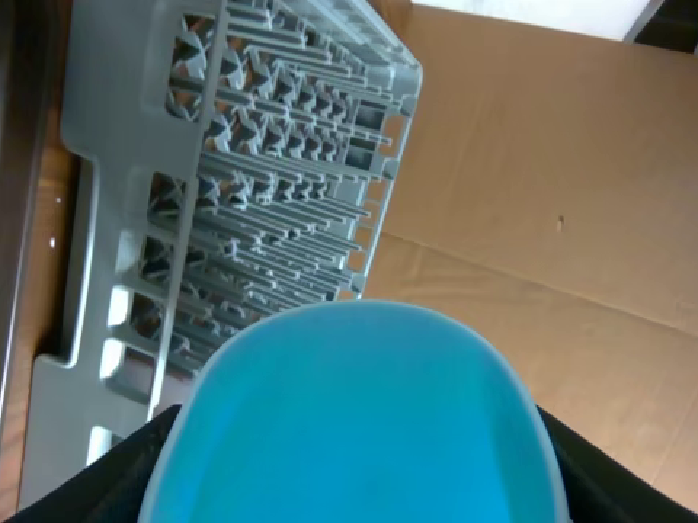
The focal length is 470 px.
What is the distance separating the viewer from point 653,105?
2.445 feet

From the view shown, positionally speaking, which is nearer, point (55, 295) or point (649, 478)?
point (55, 295)

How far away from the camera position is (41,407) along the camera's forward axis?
343 millimetres

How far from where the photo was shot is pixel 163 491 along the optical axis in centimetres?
7.5

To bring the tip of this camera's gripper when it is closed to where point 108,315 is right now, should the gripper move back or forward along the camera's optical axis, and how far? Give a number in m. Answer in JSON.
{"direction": "forward", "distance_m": 0.217}

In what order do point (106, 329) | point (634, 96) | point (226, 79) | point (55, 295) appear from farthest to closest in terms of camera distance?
point (634, 96), point (226, 79), point (55, 295), point (106, 329)

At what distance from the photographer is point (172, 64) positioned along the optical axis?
11.03 inches

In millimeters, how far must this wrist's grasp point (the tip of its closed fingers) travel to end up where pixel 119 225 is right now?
253

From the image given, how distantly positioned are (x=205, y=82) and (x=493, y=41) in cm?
69.0

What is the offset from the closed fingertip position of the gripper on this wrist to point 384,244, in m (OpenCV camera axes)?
(0.070, -0.066, 0.815)

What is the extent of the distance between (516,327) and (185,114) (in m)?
0.731

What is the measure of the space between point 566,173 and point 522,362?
34.3 cm

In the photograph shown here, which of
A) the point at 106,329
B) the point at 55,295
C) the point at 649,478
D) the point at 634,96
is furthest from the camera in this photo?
the point at 649,478

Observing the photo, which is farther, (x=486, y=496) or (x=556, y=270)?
(x=556, y=270)

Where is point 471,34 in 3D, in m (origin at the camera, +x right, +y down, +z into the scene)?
(0.213, -0.394, 0.814)

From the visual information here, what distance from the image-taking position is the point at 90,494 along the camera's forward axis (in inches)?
2.46

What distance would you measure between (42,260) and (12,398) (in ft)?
0.342

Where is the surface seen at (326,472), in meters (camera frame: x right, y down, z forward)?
(-0.004, 0.036, 0.081)

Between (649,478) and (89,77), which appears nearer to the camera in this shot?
(89,77)

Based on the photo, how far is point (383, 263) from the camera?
91.6cm

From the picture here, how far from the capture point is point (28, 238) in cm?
28.4

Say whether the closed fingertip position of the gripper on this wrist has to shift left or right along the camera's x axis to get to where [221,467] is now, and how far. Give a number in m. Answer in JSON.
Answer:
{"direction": "left", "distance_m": 0.020}

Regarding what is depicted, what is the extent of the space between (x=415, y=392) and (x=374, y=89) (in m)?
0.637

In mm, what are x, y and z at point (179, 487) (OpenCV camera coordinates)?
(-27, 37, 76)

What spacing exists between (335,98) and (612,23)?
18.06 inches

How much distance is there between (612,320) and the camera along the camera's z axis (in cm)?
80.6

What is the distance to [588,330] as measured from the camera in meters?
0.819
